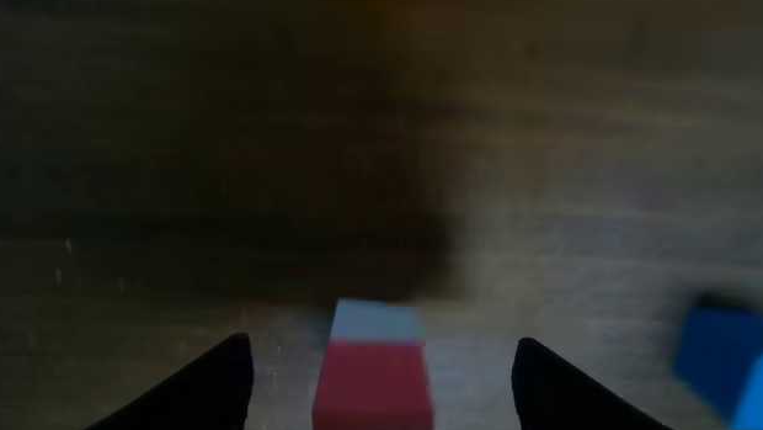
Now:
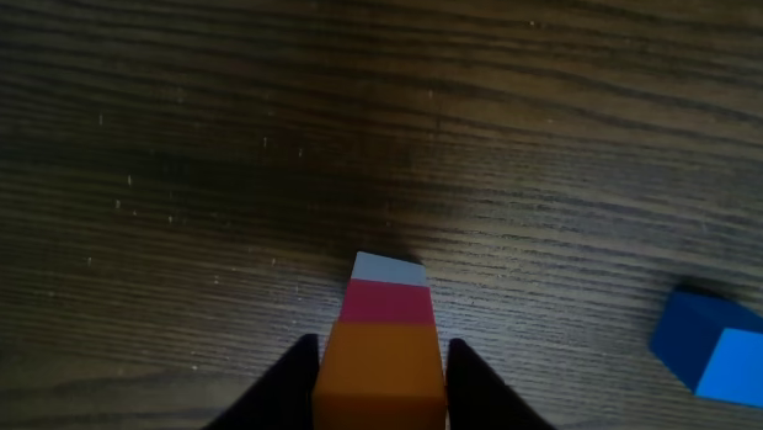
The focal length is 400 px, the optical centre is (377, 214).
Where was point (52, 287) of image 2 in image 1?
out of view
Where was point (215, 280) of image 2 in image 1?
[181, 346]
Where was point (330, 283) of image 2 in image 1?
[309, 336]
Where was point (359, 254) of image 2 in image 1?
[340, 302]
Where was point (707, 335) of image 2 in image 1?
[741, 360]
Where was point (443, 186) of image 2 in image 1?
[428, 218]
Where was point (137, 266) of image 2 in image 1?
[89, 340]
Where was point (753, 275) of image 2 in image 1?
out of view
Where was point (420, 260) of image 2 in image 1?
[410, 302]
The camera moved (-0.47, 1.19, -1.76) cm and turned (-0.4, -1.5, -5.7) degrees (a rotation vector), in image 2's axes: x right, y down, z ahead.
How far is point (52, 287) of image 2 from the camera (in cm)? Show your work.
Same point in image 1: out of view, so can't triangulate
Depth by eye ~ 16.1 cm
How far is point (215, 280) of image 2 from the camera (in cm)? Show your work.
Same point in image 1: (181, 346)
Lens distortion: small
With the camera's turn undone = (181, 346) rotated by (0.4, 1.5, 5.7) degrees = (182, 322)
Parallax in y = 322 - 280 = 42 px
Pixels from centre = 322 - 214 = 108 px
Depth = (focal length * move down - pixels from centre * move ahead) / parallax = (400 * 1.19 - 108 * (-1.76)) / 42 = (476 - (-190.08)) / 42 = 666.08 / 42 = 15.9 cm
